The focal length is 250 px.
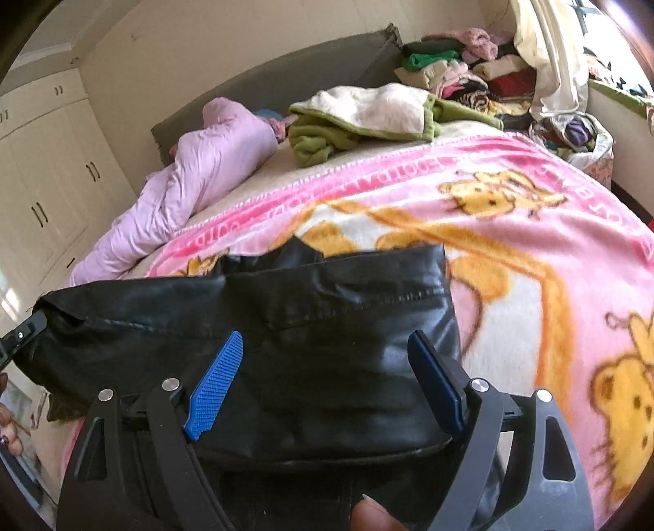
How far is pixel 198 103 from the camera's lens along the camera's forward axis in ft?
4.941

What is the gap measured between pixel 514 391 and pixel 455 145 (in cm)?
57.7

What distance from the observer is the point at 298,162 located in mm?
758

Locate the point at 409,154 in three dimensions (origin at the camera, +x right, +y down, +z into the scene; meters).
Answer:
(0.200, -0.269, 0.530)

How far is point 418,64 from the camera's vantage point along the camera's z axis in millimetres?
1024

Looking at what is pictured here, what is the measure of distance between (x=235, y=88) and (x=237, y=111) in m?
0.966

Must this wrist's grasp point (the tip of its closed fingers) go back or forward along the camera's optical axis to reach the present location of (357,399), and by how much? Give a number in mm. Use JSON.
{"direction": "forward", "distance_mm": 29}

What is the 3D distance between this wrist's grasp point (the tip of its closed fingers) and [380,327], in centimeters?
7.3

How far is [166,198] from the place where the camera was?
27.26 inches

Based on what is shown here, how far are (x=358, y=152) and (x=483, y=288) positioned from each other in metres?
0.593

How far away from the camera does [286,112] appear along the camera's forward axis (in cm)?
154.2

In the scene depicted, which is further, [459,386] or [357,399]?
[357,399]

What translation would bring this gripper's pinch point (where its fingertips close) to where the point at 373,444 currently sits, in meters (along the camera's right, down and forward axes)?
(0.030, 0.078, 0.002)

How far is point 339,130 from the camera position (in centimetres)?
69.0

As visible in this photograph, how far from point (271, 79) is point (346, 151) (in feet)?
4.272

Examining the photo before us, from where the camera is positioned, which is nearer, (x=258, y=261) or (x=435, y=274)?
(x=435, y=274)

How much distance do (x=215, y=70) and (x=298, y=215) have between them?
202.2cm

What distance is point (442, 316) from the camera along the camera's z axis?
0.589 ft

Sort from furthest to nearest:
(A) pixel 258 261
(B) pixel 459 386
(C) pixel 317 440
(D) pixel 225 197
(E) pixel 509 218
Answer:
(D) pixel 225 197 > (A) pixel 258 261 > (E) pixel 509 218 > (C) pixel 317 440 > (B) pixel 459 386

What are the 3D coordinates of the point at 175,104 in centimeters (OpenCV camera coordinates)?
(-133.6, -145.4, 158.0)

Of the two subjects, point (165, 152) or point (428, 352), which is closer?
point (428, 352)

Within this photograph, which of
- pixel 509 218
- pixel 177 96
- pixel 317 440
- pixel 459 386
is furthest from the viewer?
pixel 177 96

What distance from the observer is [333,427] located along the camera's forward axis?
0.484ft

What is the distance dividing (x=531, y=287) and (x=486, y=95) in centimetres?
140.9

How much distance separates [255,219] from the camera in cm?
50.9

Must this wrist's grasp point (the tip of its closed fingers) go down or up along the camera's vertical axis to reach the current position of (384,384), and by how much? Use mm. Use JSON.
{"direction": "down", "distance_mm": 47}

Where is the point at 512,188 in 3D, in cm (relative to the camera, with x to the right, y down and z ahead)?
(31.3, -13.3, 31.7)
